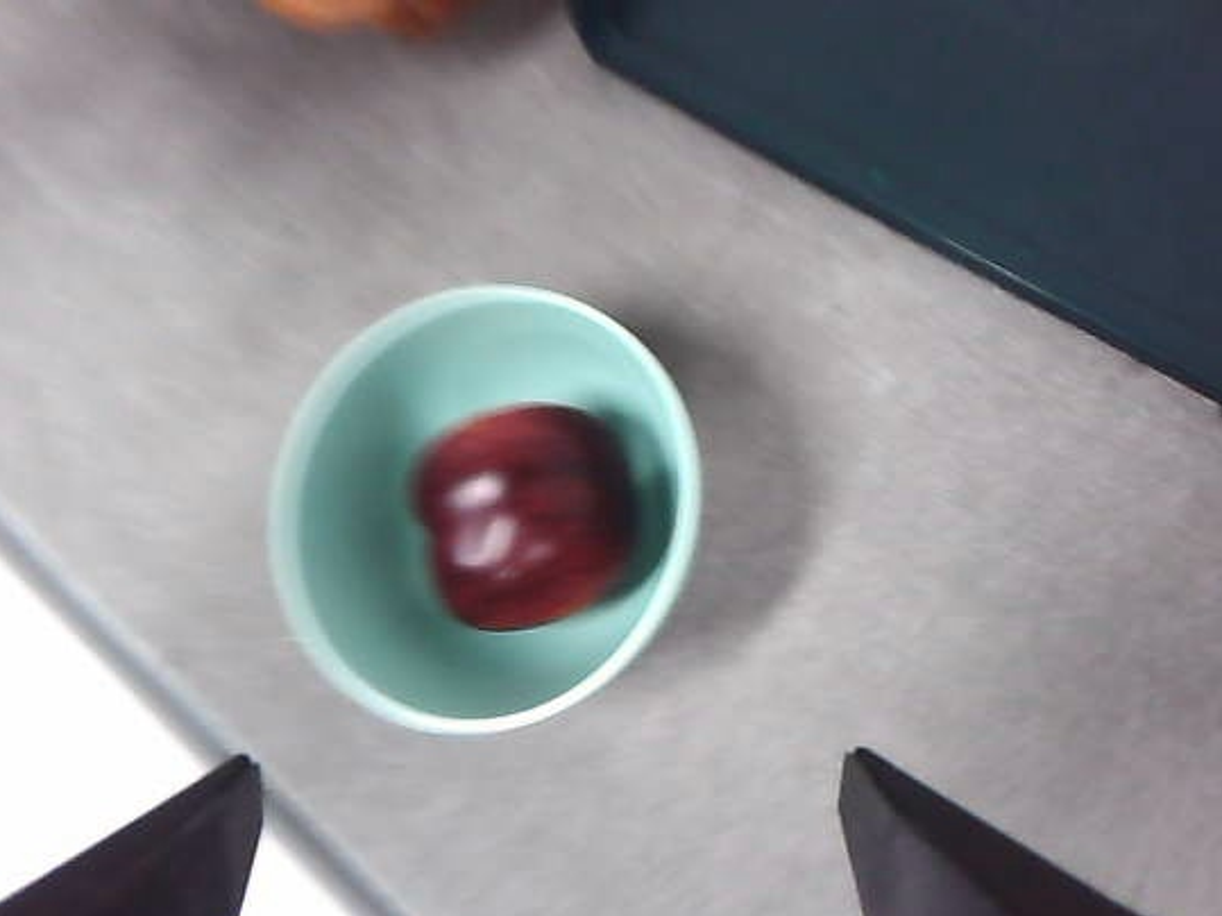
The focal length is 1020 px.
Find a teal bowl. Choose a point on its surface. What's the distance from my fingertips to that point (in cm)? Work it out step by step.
Where the fingertips would meet: at (559, 786), depth ≈ 12.3 cm
Teal bowl: at (459, 352), depth ≈ 29.6 cm
Forward = object depth - fingertip depth = 29.6 - 12.3 = 17.3 cm
Right of the fingertips ≈ -2.8 cm
Down from the fingertips ≈ -8.4 cm
Straight-line distance = √(forward² + right² + down²) = √(17.3² + (-2.8)² + (-8.4)²) = 19.4 cm
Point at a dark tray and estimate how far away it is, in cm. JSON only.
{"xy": [1064, 146], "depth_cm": 28.7}
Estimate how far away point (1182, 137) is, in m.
0.277
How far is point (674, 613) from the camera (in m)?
0.305
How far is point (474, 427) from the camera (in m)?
0.274
